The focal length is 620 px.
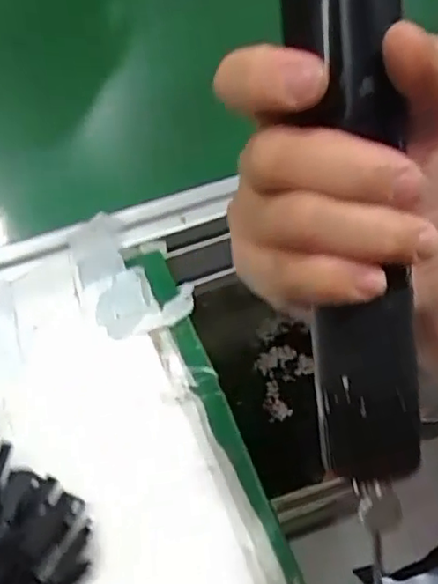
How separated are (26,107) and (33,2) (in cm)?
29.8

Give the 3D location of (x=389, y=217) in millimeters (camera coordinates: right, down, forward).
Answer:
(51, -22, 182)

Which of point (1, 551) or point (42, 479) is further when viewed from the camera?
point (42, 479)

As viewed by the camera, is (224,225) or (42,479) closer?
(42,479)

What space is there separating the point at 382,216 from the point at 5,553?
0.22 metres

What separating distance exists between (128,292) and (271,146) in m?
0.26

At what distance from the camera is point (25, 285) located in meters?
0.43

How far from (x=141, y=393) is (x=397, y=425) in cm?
21.1

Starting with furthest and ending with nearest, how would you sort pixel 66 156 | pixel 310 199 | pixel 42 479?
pixel 66 156 > pixel 42 479 > pixel 310 199

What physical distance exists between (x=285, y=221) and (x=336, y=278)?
23mm

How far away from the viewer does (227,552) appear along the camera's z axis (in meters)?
0.31

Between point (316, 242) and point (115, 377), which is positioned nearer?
point (316, 242)

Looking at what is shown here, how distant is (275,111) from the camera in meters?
0.18

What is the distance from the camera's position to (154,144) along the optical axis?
1.39m

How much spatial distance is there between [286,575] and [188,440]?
89 mm

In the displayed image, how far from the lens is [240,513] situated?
0.33 metres

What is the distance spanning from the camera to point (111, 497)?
0.34m

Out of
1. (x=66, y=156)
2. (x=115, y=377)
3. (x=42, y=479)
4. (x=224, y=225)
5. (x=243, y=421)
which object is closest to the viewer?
(x=42, y=479)

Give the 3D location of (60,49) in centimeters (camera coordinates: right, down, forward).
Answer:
(-28.1, -43.0, 109.1)

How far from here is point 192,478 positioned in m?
0.34

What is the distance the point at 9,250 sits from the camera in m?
0.47

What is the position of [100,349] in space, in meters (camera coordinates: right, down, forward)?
(-0.074, 0.035, 0.398)

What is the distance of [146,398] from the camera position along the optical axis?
0.38 meters
